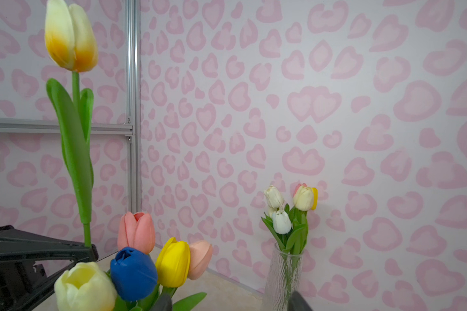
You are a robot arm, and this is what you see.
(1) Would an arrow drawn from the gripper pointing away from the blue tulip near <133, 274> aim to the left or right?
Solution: right
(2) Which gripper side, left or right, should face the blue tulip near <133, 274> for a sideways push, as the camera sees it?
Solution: left
